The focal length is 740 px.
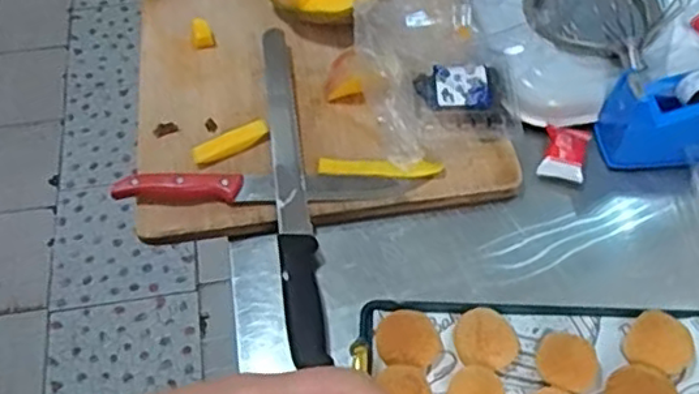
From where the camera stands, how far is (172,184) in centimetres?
66.2

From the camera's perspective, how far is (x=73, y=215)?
155.7 centimetres

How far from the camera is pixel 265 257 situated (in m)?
0.666

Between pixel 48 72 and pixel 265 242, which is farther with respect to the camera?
pixel 48 72

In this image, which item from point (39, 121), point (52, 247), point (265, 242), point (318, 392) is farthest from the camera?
point (39, 121)

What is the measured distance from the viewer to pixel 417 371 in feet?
1.854

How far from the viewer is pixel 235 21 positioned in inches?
31.69

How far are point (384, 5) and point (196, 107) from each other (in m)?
0.210

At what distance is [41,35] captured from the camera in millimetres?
1826

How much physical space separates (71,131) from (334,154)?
115.8 centimetres

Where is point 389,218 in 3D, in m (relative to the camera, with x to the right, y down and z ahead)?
(0.037, 0.020, 0.685)

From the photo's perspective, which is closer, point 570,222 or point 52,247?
point 570,222

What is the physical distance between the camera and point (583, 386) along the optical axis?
575 mm

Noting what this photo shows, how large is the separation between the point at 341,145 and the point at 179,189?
6.20 inches

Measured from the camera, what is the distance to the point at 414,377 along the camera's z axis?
562mm

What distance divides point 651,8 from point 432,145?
0.899 ft

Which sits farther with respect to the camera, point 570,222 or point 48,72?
point 48,72

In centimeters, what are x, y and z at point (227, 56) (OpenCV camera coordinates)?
(-12.9, -14.8, 78.2)

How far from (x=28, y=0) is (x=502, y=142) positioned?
1.591 meters

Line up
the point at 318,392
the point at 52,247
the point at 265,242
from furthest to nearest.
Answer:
the point at 52,247, the point at 265,242, the point at 318,392

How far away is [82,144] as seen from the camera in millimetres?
1658

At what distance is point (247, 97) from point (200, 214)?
5.74 inches

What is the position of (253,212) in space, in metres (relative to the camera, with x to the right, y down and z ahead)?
(-0.086, 0.013, 0.662)
